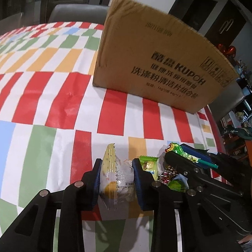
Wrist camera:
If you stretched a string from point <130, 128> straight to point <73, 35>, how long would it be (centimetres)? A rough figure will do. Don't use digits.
Thirty-six centimetres

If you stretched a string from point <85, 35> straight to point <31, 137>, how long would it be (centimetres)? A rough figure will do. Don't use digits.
Thirty-seven centimetres

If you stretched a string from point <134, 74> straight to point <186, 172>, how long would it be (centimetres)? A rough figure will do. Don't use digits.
Fifteen centimetres

